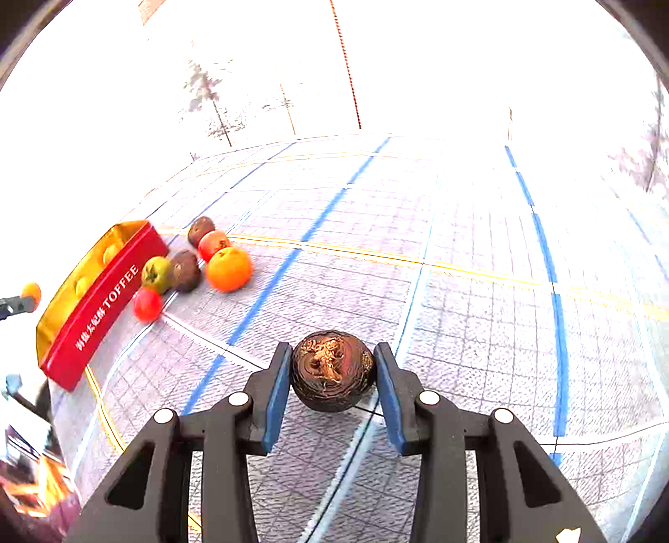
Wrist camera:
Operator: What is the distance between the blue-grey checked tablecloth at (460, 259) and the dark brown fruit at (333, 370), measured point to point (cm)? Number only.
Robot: 13.1
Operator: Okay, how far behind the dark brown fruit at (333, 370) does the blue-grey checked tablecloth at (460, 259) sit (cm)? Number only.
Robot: 7.6
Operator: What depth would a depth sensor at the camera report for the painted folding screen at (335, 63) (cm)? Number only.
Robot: 62.8
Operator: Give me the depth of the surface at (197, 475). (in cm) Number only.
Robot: 10.2
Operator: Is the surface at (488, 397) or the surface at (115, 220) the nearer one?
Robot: surface at (488, 397)
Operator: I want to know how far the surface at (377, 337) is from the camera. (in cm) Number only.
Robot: 14.6
